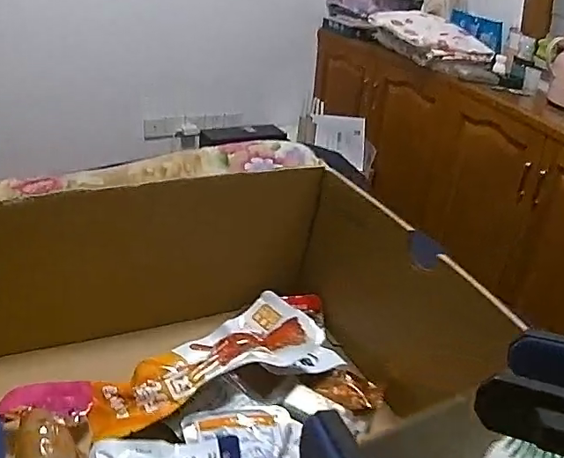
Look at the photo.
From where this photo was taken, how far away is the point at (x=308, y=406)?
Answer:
0.351 metres.
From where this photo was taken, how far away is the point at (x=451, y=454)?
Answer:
0.260 metres.
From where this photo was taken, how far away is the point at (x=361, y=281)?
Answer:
0.404 metres.
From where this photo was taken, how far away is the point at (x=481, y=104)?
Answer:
1.587 metres.
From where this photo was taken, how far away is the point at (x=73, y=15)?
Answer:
1.734 metres.
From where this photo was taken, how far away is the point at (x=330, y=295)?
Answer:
0.437 metres.
